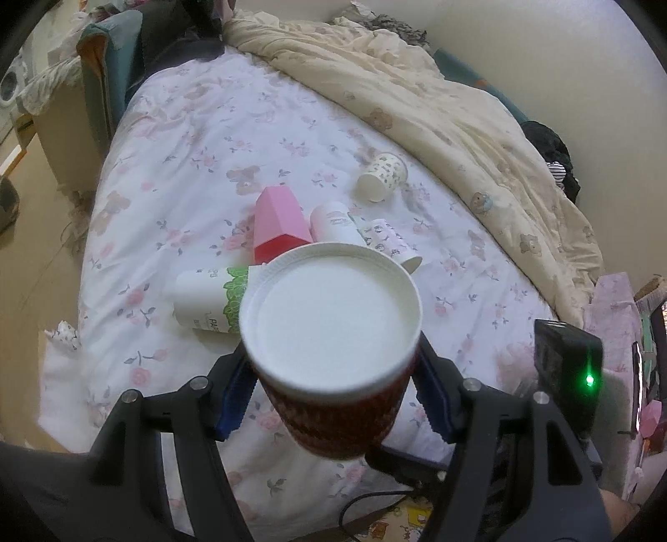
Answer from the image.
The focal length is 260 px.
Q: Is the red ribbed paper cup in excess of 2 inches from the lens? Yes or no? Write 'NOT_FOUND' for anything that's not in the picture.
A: yes
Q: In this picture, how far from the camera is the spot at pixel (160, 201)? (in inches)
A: roughly 10.3 inches
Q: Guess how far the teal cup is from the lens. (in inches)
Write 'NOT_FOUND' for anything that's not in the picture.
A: NOT_FOUND
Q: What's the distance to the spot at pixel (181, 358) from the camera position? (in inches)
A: roughly 8.0 inches
